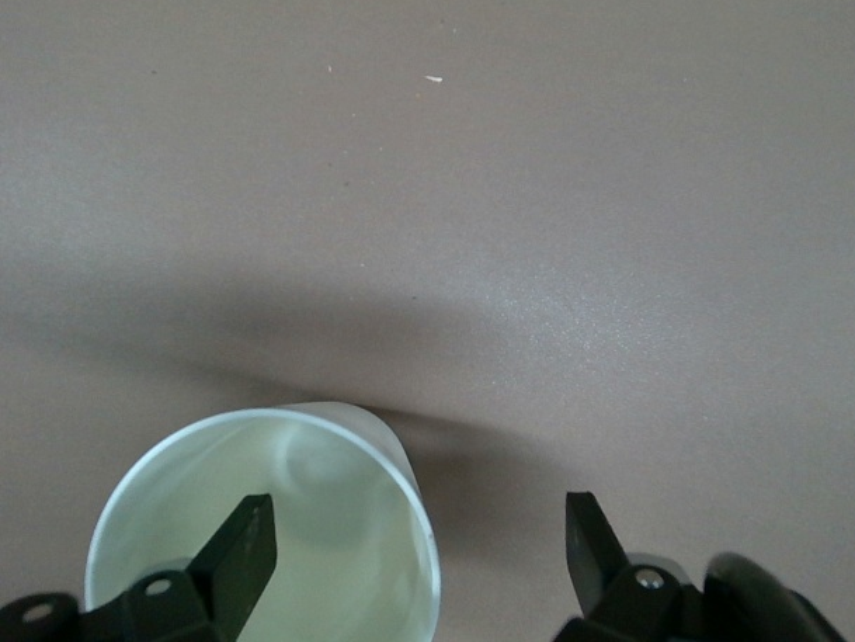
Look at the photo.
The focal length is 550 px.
<question>In the direction the gripper is pointing, how far off is the cup located at [357, 572]? Round it. Reply in plain English.</question>
<answer>About 2 cm.</answer>
<question>In order to align with the cup located at [357, 572], should the arm translate left or right? Reply in plain English.</question>
<answer>That's left.</answer>
<question>How far do you have to raise or lower the gripper, in its own frame, to point straight at the cup located at [357, 572]? Round it. Reply in plain English.</question>
<answer>I'd say 4 cm down.</answer>
